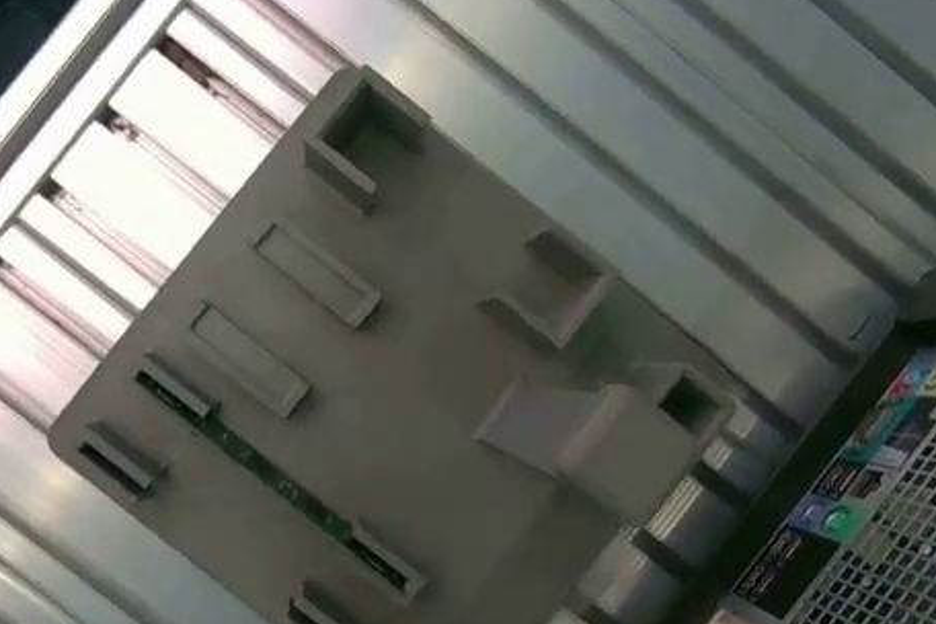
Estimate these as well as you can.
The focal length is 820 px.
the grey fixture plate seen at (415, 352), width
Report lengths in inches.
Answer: It measures about 8.5 in.
